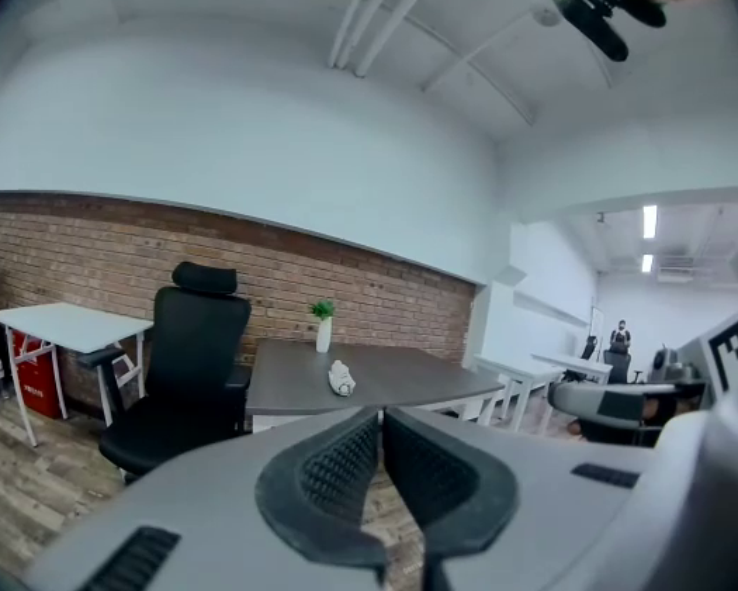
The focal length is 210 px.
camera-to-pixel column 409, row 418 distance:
0.094 metres
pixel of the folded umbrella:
Not in frame
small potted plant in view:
Yes
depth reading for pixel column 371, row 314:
1.519 metres
